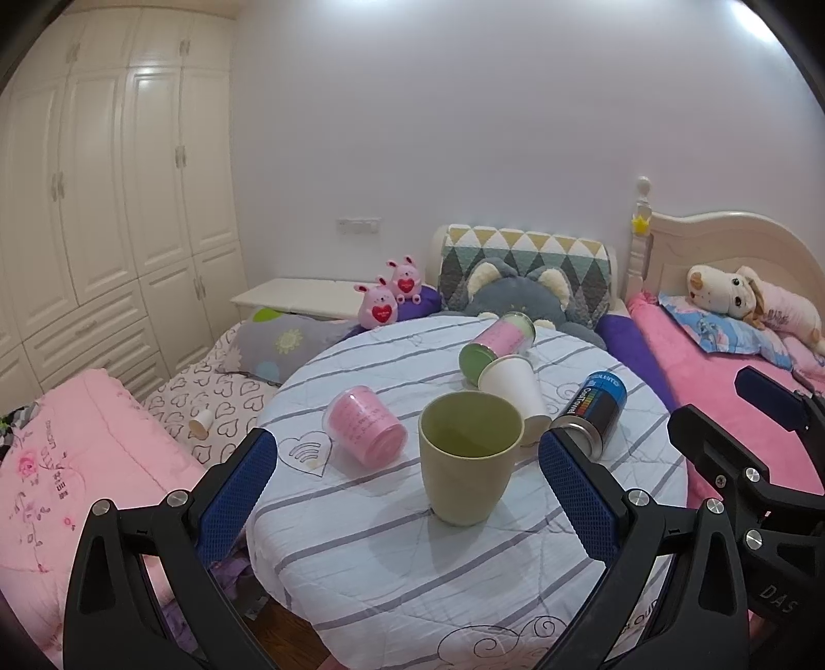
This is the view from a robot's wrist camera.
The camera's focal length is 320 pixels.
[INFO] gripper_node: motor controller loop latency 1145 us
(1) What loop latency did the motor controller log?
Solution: The logged loop latency was 1145 us.
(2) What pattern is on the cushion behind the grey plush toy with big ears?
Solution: Triangles
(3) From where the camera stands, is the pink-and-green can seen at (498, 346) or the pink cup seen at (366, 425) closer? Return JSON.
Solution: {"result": "pink cup"}
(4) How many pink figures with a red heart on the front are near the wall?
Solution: There are two pink figures with red hearts.
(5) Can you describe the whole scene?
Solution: This is a bedroom seen from behind a black gripper with blue pads. Cups and cans sit on a round surface covered with a light cloth in the middle of the room. Around it are tall cream wardrobes, pink bedding and several plush toys.
